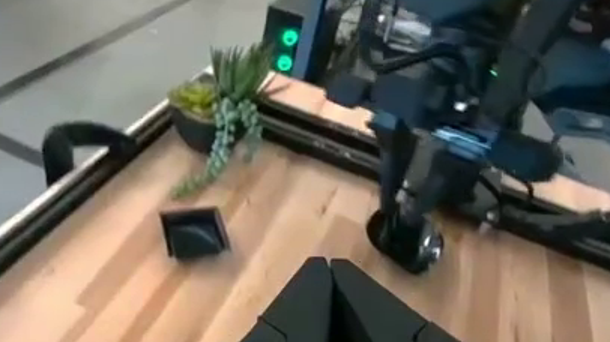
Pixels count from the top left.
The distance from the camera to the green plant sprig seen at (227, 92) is 1.9 ft.
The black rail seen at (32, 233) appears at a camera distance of 1.5 ft.
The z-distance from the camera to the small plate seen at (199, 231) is 1.6 ft.
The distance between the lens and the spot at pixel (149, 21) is 9.7 ft.
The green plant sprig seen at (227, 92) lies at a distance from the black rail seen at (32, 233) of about 0.9 ft.
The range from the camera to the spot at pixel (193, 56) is 8.9 ft.
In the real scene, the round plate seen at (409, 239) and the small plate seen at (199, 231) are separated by 0.7 ft, point to point.
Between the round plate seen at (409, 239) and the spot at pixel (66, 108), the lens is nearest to the round plate seen at (409, 239).
